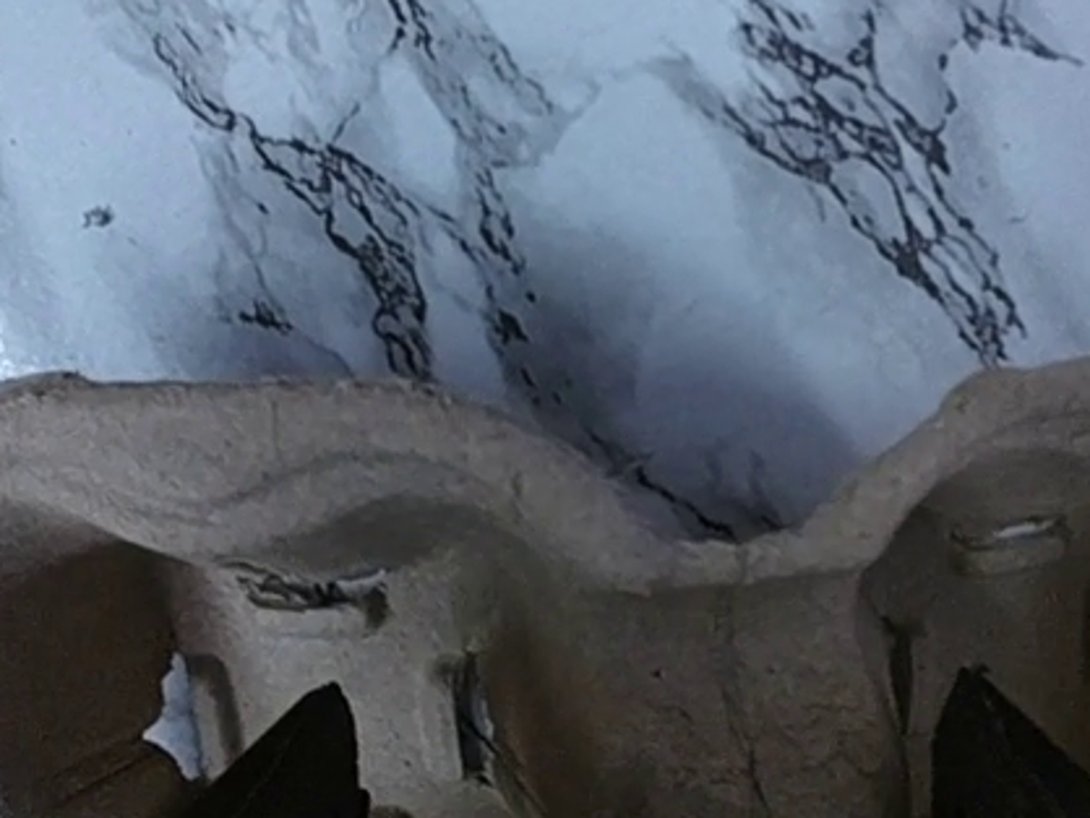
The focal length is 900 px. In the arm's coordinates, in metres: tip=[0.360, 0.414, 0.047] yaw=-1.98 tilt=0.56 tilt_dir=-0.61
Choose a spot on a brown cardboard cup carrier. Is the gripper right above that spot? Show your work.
Brown cardboard cup carrier: at (621, 720)
Spot straight below the gripper: (647, 739)
Error right in the image ≈ -0.004 m
Error up in the image ≈ 0.007 m
Image right, in the arm's axes = (cos(yaw), sin(yaw)) = (cos(-1.98), sin(-1.98)) = (-0.398, -0.917)
Image up, in the arm's axes = (-sin(yaw), cos(yaw)) = (0.917, -0.398)
Move = error right × image right + error up × image up = -0.004 × (-0.398, -0.917) + 0.007 × (0.917, -0.398) = (0.008, 0.001) m
Goal = tip + move = (0.360, 0.414) + (0.008, 0.001) = (0.368, 0.415) m
Length of the move = √(0.008² + 0.001²) = 0.008 m
Lined up (within 0.02 m)? 0.008 < 0.02, so yes
